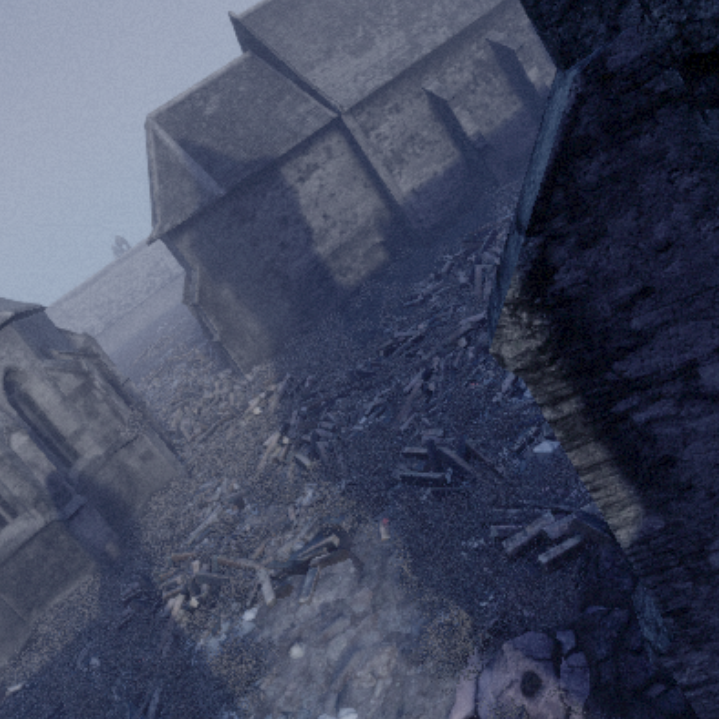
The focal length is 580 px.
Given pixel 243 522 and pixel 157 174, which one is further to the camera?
pixel 157 174

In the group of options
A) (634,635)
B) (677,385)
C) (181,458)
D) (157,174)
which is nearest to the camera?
(677,385)

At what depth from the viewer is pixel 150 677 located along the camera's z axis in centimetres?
1197

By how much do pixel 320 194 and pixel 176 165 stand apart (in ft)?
20.5

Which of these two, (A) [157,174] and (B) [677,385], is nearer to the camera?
(B) [677,385]

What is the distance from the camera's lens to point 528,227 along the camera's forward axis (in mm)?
3393

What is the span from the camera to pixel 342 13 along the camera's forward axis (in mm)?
25122

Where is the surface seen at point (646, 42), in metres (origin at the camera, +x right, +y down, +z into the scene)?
(1.41, -1.57, 2.83)

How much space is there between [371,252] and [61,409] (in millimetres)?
14295

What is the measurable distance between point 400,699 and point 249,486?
845cm

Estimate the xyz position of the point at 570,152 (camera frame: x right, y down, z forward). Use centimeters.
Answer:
(113, -113, 315)

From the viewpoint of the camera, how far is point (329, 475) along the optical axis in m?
14.0

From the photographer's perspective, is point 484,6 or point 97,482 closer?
point 97,482

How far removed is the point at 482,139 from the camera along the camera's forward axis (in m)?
25.2

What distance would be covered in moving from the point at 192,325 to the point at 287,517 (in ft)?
121

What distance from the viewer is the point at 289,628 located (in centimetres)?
1101

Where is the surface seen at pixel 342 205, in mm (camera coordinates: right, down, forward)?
(-805, -6753, 24666)

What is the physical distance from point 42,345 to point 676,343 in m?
20.8

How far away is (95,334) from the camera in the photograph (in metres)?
67.8

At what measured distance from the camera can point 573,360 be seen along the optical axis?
3790 millimetres

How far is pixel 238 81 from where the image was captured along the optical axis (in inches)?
969

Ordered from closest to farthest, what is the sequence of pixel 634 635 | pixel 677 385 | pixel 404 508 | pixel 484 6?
pixel 677 385 < pixel 634 635 < pixel 404 508 < pixel 484 6

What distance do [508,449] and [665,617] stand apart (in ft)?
22.1
